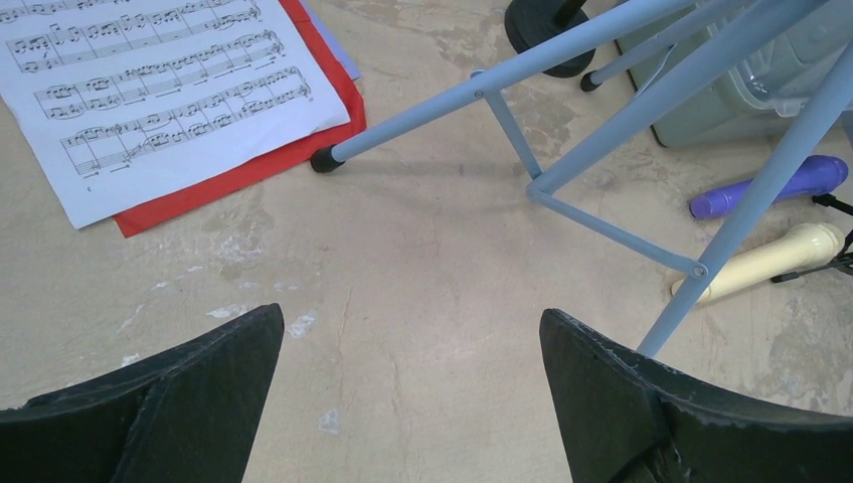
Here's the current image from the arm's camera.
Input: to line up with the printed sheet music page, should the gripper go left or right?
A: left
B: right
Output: A
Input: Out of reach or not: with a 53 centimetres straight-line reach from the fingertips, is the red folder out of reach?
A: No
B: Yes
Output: A
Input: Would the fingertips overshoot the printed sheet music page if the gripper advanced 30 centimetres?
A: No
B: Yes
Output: B
